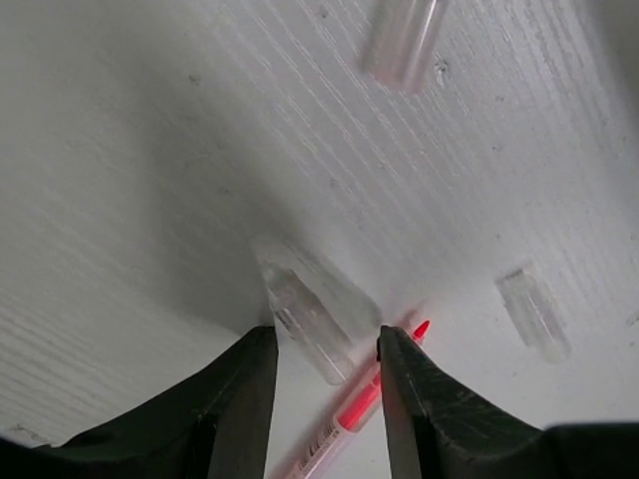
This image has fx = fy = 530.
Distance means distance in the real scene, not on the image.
The distance of point (x=575, y=249) from point (x=438, y=308) is about 4.1 cm.
From the camera's viewpoint, the farther of point (x=575, y=249) and point (x=479, y=116) is point (x=575, y=249).
Measured from the camera, point (x=438, y=308) is 15.0 cm away.
Of point (x=371, y=302) and point (x=216, y=105), the one farther from the camera is point (x=371, y=302).
Looking through the camera, point (x=518, y=191) is about 13.1 cm away.
Along the camera's viewing axis, point (x=543, y=395) is 18.0 cm out.
